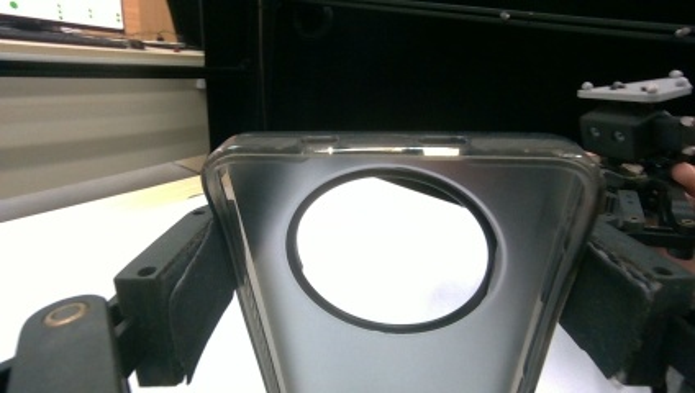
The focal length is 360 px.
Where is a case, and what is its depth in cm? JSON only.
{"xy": [522, 179], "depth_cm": 6.8}
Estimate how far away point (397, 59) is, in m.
1.322
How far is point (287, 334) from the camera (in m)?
0.090
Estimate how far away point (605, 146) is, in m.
0.248
